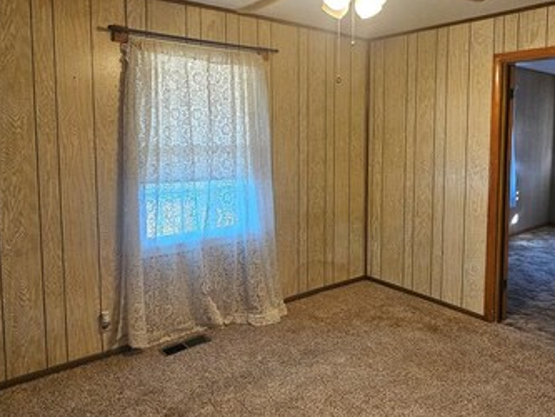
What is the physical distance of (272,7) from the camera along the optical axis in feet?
10.1

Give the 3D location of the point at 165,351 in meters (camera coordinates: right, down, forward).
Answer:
(-0.69, 0.89, 3.10)

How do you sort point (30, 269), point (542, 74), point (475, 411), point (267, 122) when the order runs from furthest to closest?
1. point (542, 74)
2. point (267, 122)
3. point (30, 269)
4. point (475, 411)

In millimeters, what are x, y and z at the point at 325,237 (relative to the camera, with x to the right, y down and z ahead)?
(448, 236, 4030)

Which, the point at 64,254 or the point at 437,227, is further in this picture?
the point at 437,227

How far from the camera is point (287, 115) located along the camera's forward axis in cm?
359

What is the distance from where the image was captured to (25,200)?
2679 millimetres

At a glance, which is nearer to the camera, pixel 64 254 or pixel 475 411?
pixel 475 411

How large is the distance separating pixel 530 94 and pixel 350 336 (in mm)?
5119

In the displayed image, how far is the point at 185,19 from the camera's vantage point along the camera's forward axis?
3.01 meters

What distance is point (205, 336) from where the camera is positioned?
129 inches

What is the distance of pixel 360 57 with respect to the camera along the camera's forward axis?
397 centimetres

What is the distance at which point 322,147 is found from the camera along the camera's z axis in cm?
384

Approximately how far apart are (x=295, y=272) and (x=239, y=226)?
767 millimetres

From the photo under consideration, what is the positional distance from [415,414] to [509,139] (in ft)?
6.56

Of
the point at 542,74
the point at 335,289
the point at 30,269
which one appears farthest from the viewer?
the point at 542,74

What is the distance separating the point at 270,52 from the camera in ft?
11.0

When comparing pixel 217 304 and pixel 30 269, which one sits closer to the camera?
pixel 30 269

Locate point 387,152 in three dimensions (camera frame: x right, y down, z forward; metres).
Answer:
(1.01, -0.52, 3.97)

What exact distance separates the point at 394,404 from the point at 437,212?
1.72 m

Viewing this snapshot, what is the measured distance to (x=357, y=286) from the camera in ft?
13.8

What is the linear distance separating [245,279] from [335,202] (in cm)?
109

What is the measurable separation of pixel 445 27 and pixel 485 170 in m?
1.18
